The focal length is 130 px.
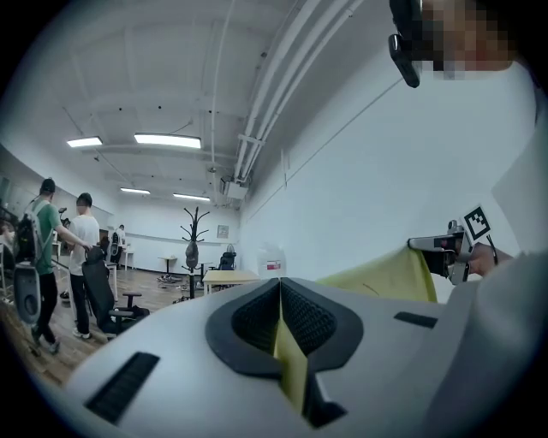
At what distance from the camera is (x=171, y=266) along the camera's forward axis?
4.099m

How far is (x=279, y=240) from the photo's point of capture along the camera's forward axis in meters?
1.695

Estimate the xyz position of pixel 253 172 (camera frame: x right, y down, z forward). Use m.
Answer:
(-0.612, -1.273, 3.522)

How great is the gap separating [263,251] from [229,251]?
338.8 cm

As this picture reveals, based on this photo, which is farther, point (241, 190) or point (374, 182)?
point (241, 190)

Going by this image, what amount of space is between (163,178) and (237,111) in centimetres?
353.0

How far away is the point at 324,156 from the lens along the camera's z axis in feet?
3.325

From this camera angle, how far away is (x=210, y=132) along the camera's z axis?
7.354 ft

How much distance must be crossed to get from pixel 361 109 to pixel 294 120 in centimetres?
117.1

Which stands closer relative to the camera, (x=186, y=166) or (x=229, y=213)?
(x=186, y=166)

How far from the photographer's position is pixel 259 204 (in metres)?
2.748

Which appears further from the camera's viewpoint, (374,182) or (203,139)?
(203,139)

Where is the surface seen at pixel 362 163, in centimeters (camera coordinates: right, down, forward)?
(55.2, -33.6, 68.7)

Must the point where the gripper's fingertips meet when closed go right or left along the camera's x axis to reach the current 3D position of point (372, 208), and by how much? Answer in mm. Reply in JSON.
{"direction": "right", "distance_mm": 541}

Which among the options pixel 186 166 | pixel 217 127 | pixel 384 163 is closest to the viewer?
pixel 384 163

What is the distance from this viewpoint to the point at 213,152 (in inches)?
83.19

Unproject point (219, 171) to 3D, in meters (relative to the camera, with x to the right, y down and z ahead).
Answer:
(-1.544, -1.286, 3.360)

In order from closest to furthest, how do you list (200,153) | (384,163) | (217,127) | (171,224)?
(384,163)
(217,127)
(200,153)
(171,224)

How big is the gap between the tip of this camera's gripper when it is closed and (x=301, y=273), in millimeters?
1182

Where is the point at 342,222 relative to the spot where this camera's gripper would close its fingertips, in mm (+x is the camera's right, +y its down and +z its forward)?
(453, -15, 703)

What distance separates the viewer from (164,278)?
3.222 metres

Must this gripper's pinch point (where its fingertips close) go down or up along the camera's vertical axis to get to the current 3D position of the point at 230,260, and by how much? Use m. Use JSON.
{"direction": "down", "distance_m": 1.293}

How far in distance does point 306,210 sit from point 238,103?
214.5cm

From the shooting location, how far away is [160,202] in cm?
426.3

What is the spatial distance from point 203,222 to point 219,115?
4.182m

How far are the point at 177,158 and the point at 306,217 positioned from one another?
3547 millimetres

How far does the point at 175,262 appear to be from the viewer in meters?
4.214
